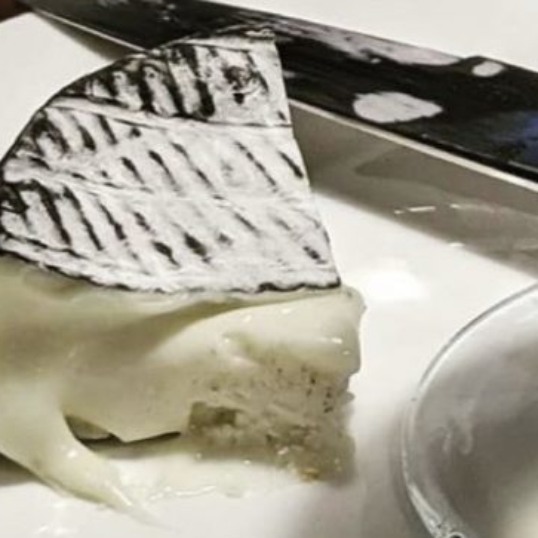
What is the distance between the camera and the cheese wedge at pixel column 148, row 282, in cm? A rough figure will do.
34
